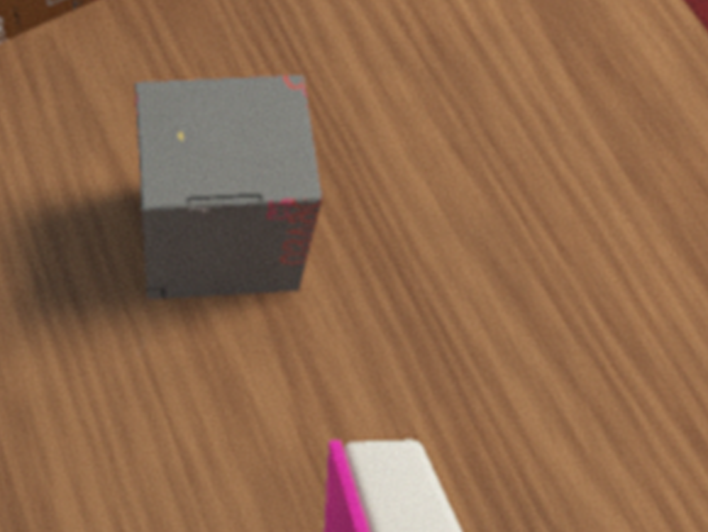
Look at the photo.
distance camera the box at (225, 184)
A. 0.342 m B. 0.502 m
A.

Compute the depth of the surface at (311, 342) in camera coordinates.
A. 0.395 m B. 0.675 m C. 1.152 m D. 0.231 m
A.

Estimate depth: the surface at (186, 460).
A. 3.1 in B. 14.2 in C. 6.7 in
B.

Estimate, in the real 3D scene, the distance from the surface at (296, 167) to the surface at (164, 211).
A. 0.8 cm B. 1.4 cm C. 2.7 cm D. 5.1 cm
D.

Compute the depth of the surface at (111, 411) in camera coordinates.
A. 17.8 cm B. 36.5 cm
B.

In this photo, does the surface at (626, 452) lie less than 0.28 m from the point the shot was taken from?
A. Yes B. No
B.

